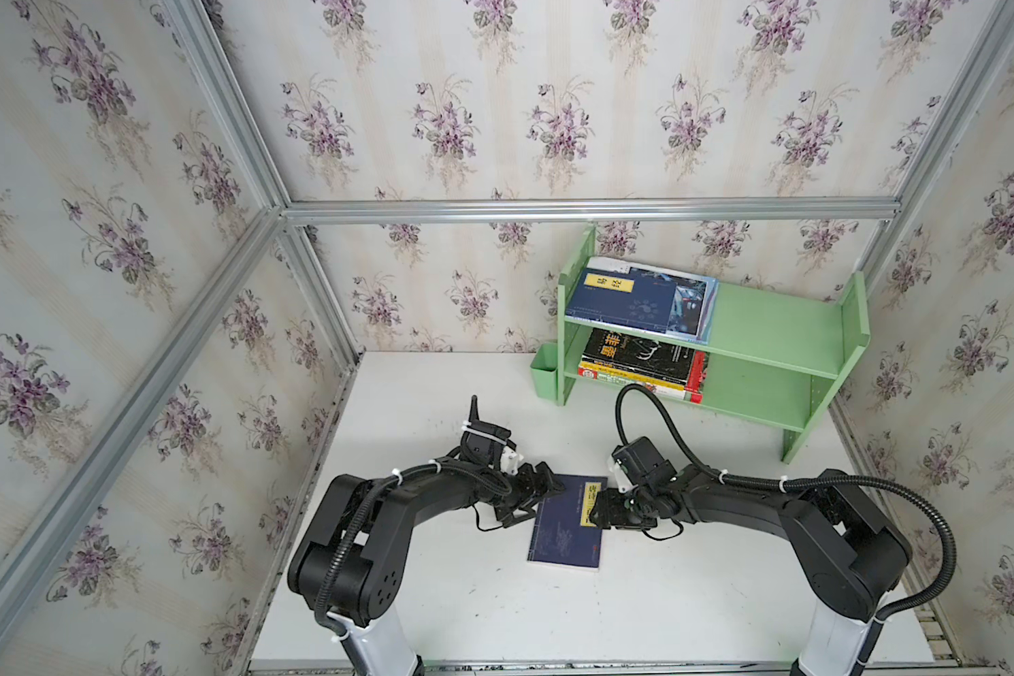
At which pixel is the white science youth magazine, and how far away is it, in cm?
(692, 305), 93.8 cm
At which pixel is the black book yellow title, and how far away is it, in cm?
(623, 350), 99.7 cm
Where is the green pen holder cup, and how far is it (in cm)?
(544, 372), 107.7 cm
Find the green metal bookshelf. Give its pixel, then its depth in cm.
(763, 356), 85.2 cm
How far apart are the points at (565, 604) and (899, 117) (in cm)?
104.2
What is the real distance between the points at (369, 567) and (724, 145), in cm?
92.3
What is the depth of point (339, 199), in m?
1.01
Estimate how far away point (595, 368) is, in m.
1.00
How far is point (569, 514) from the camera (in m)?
0.95
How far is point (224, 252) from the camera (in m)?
0.83
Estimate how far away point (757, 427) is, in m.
1.10
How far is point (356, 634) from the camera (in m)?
0.53
